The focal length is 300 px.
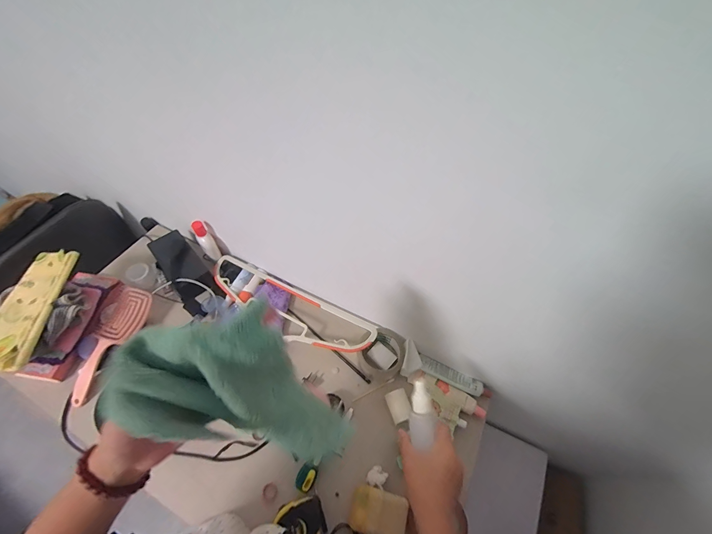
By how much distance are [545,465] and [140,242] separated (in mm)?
1091

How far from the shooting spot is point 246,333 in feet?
0.83

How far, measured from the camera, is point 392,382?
602 millimetres

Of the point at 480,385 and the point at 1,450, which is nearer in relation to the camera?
the point at 480,385

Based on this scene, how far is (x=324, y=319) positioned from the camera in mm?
674

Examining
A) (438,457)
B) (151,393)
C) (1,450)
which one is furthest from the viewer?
(1,450)

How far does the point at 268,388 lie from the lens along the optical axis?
27.7cm

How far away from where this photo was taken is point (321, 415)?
32.9 cm

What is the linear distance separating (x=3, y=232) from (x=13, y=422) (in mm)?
1024

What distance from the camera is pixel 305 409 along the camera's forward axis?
31.3cm

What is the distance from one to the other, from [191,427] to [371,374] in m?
0.40

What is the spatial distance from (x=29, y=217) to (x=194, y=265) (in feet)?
2.04

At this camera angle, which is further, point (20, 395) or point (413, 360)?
point (20, 395)

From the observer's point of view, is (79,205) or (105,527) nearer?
(105,527)

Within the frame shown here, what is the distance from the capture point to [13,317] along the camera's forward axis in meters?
0.54

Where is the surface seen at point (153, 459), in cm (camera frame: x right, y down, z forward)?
(-18.0, 17.1, 27.1)

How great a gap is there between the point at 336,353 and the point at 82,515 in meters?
0.41

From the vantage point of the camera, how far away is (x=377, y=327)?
0.63 meters

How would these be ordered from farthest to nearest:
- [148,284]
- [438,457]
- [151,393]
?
1. [148,284]
2. [438,457]
3. [151,393]

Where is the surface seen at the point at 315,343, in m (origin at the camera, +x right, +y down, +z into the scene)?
(-0.080, 0.153, 0.608)

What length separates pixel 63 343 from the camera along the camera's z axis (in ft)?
1.85

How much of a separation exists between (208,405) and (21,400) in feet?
5.68

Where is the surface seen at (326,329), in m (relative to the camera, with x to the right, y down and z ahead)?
(-0.064, 0.136, 0.663)
